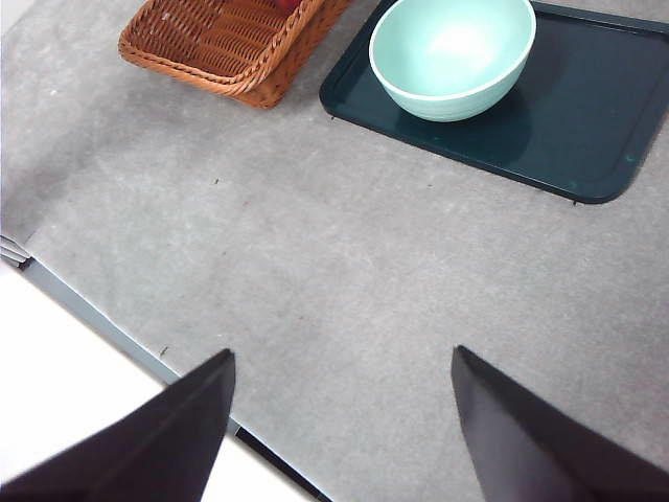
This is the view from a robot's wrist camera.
Query: i need the depth for the surface at <335, 121>
Result: 0.426 m
Query: how far away is the surface at <228, 322> from the camera in this shot
Result: 0.373 m
Query: For this image, determine the depth of the surface at <637, 274>.
Result: 0.299 m
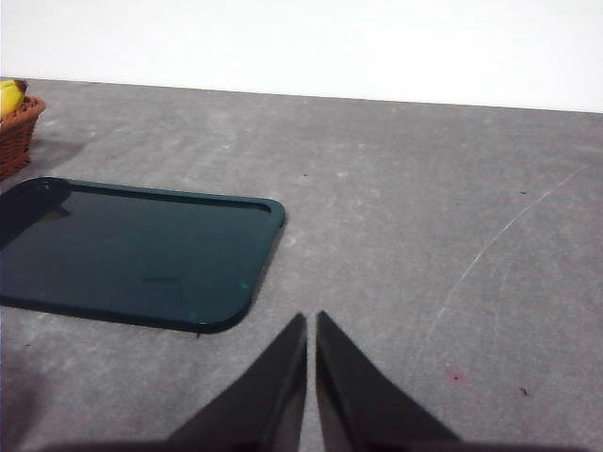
Query: i need the depth for the surface at <485, 103>
Result: 0.664 m
Query: how far away is the surface at <548, 138> from the camera in this shot
Result: 0.559 m
Query: For this image, determine the depth of the surface at <39, 234>.
Result: 0.356 m
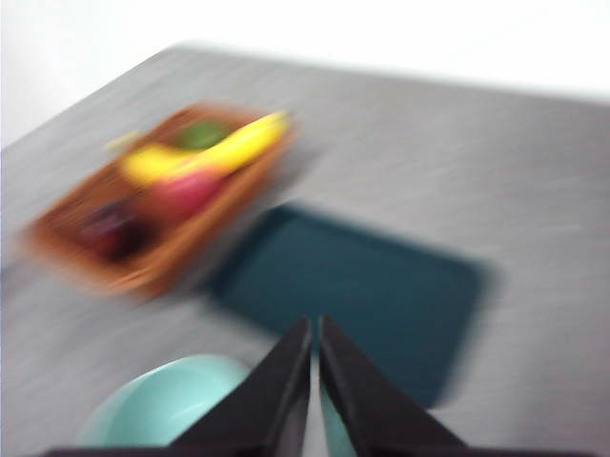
Query: i need the depth for the surface at <239, 320>
Result: 0.431 m
Query: how far away is the surface at <319, 59> from the camera in this shot
Result: 0.799 m
Query: For this image, determine the depth of the surface at <287, 119>.
Result: 0.697 m
